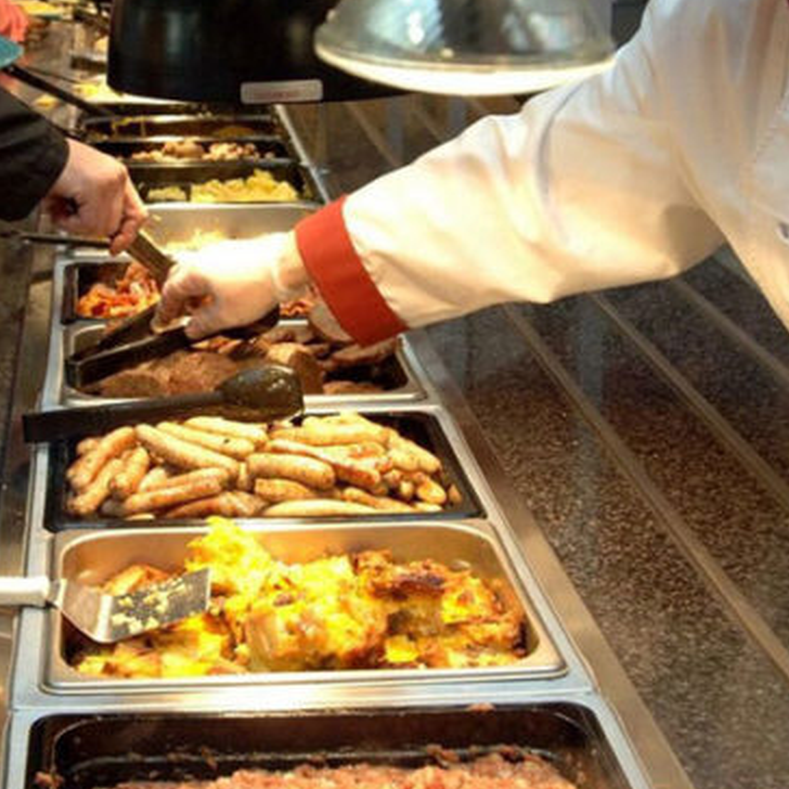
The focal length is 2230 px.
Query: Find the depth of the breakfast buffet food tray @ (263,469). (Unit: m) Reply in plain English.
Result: The camera sees the breakfast buffet food tray @ (263,469) at a depth of 2.477 m.
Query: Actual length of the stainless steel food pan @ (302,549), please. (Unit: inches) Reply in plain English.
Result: The longest side of the stainless steel food pan @ (302,549) is approximately 19.8 in.
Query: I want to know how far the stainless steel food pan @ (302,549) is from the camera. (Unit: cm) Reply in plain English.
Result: Measured from the camera, the stainless steel food pan @ (302,549) is 236.3 cm away.
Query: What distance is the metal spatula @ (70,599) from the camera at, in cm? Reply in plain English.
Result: The depth of the metal spatula @ (70,599) is 216.7 cm.
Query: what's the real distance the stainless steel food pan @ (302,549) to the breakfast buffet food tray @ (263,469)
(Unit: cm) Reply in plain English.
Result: The distance from the stainless steel food pan @ (302,549) to the breakfast buffet food tray @ (263,469) is 14.1 cm.
